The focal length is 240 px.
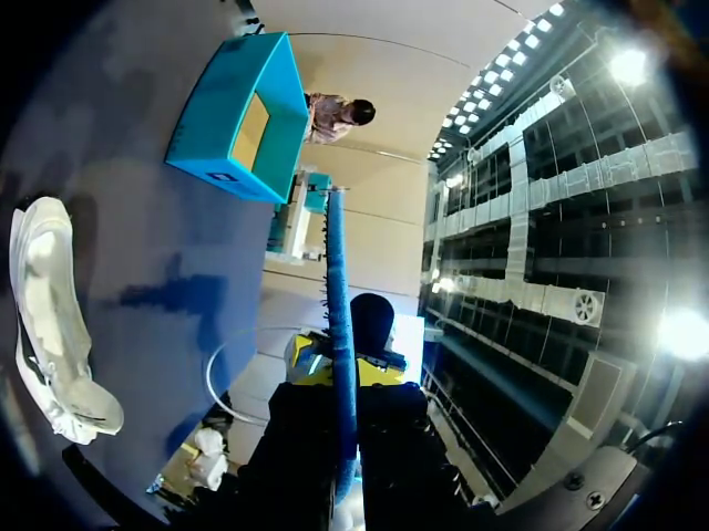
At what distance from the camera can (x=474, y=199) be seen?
5.288 metres

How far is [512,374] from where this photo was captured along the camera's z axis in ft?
11.829

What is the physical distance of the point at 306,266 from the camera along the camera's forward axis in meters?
2.250

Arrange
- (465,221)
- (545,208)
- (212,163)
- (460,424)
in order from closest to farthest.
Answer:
1. (212,163)
2. (545,208)
3. (460,424)
4. (465,221)

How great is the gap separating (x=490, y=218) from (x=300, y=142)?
17.466 ft

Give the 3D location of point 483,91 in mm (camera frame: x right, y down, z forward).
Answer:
(2845, -3898, 3332)

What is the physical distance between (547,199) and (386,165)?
3270 millimetres

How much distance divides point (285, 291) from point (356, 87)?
6.821ft

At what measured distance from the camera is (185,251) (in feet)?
1.312

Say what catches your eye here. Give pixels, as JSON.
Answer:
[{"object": "insole", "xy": [337, 276]}, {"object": "shoe", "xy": [50, 320]}]

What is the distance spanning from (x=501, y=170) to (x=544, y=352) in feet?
13.302

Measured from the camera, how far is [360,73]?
4.901ft

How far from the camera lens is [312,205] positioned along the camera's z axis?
1797 mm

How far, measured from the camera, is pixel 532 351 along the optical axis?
127.56 inches

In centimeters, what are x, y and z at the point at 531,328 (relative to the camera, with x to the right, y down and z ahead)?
(339.0, 108.1, 339.2)

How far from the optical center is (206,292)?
0.514m

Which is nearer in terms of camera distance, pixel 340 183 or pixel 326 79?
pixel 326 79

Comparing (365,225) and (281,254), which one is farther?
(365,225)
